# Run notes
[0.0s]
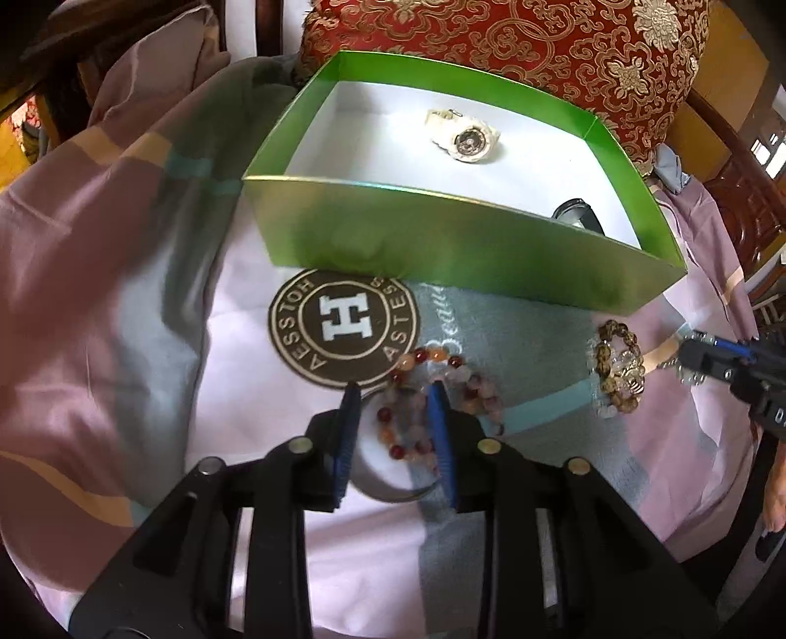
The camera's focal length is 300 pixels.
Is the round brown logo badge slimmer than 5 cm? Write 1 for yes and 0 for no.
0
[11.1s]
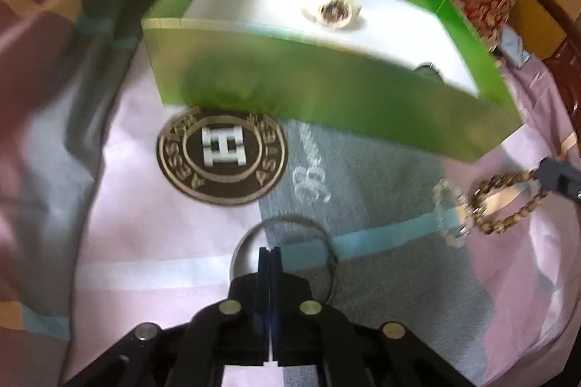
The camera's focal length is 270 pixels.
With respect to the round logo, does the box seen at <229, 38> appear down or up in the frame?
Up.
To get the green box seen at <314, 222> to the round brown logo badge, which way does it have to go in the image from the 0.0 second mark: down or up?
Down.
